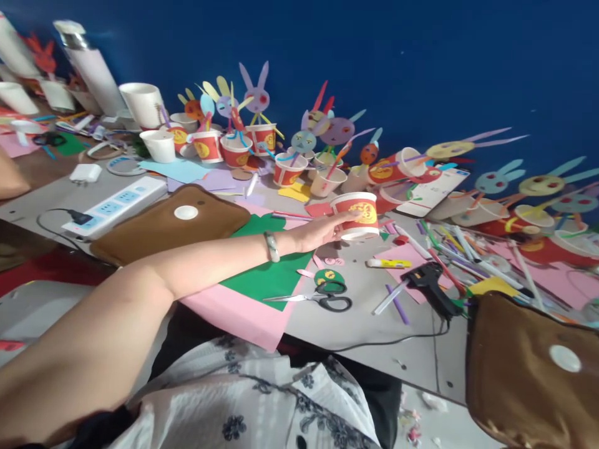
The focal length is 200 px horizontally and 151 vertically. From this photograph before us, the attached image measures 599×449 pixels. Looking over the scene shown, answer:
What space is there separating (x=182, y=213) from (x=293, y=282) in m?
0.246

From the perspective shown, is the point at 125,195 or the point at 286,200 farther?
the point at 286,200

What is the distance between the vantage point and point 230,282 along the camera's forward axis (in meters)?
0.310

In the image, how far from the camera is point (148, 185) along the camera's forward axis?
352 millimetres

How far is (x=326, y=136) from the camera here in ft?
1.431

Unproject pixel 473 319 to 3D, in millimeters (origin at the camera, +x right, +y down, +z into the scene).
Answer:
(286, 214, 393)

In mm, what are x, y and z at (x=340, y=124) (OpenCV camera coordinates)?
(77, -262, 410)

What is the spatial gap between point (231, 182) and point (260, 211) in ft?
0.422

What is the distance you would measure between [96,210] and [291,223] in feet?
1.181

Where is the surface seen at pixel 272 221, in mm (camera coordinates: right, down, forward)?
(-58, -7, 410)

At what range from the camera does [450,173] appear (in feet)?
1.579

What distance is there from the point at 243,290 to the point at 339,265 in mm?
186

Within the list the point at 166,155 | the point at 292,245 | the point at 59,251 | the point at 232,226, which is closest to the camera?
the point at 292,245

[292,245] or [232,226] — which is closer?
[292,245]

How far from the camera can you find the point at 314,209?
477 mm

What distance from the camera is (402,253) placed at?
454 millimetres

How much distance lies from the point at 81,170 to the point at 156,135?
18.3 cm

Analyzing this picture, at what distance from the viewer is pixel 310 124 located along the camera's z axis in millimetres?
408

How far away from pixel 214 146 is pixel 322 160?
10.20 inches

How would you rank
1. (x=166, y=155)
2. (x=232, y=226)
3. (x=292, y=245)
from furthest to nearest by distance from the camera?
(x=166, y=155), (x=232, y=226), (x=292, y=245)

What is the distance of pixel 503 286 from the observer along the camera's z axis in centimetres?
44.2

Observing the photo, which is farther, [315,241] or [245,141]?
[245,141]

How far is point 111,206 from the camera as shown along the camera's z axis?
304 mm
